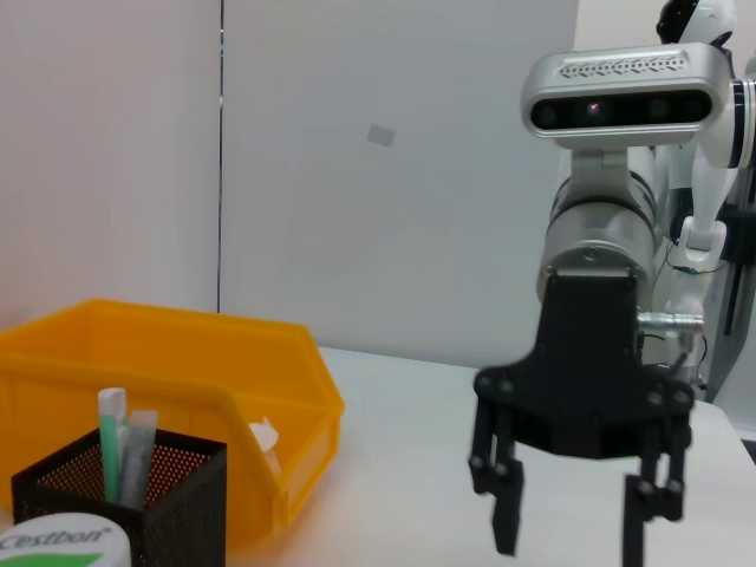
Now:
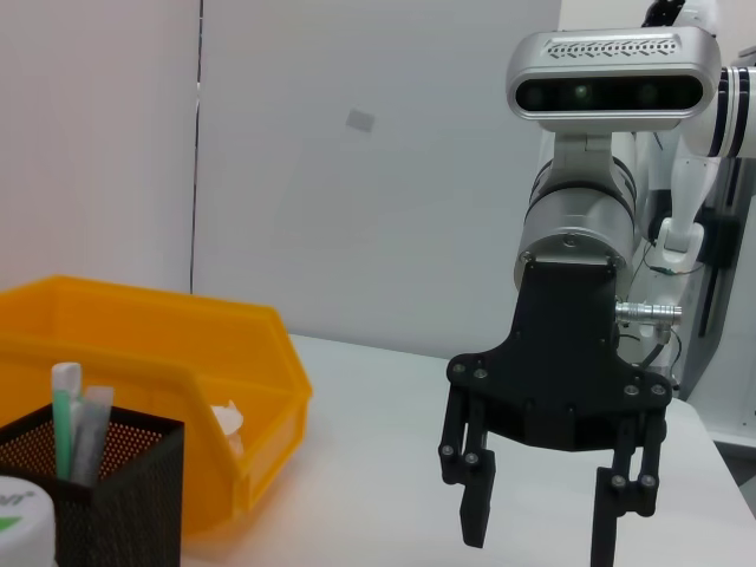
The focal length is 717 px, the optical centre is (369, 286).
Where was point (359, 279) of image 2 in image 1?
[383, 291]
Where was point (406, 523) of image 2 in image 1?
[441, 535]
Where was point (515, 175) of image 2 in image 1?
[535, 184]
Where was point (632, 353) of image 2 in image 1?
[657, 355]
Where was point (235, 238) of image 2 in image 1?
[260, 253]
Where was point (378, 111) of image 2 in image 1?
[397, 125]
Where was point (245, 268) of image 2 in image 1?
[270, 283]
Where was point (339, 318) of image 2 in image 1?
[364, 329]
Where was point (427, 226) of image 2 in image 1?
[448, 236]
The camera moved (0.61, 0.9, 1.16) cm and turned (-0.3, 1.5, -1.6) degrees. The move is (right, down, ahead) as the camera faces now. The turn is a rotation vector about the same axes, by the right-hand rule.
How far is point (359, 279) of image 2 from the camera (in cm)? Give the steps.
Same point in image 1: (383, 291)
Lens distortion: small
Corrected for the turn = (383, 291) rotated by (0.3, -1.5, 1.6) degrees = (364, 287)
Disparity in y = 287 - 279 = 8 px, too small to triangulate
Depth: about 86.5 cm
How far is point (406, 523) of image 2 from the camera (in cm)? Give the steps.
Same point in image 1: (441, 535)
Lens distortion: small
Corrected for the turn = (441, 535) rotated by (0.3, -1.5, 1.6) degrees = (415, 532)
Disparity in x = 415 - 406 = 9 px, too small to triangulate
Depth: about 48.9 cm
